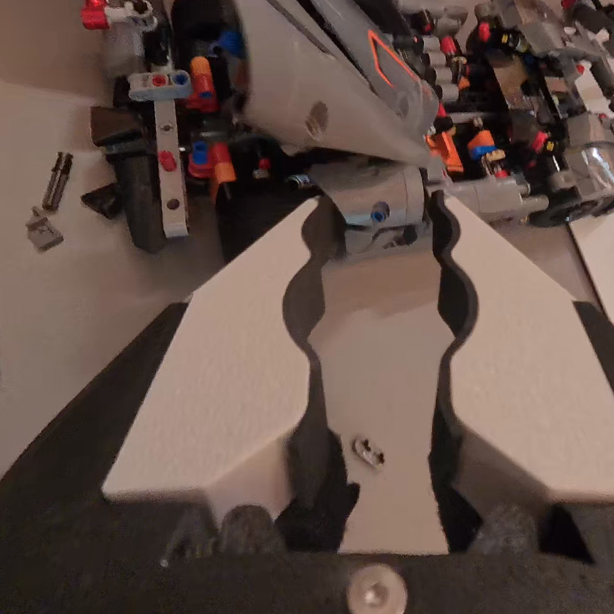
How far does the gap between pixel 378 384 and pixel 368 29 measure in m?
0.140

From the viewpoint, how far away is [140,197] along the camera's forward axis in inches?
7.59

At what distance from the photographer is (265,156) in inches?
7.89

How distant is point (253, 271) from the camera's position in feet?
0.340

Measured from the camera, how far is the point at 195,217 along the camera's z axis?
22.0 cm

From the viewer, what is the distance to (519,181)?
0.236m

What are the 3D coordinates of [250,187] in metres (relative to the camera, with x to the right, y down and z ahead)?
(-0.021, -0.049, 0.198)

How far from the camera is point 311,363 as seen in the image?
83 mm

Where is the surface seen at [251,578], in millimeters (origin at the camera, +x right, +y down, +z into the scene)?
(-5, 26, 56)

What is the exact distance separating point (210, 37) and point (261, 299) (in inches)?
6.20

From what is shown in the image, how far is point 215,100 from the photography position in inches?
8.09

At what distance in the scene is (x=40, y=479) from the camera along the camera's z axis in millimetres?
72

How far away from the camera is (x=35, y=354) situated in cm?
19.4

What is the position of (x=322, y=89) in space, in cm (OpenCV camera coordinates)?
(0.4, -5.3, 11.5)
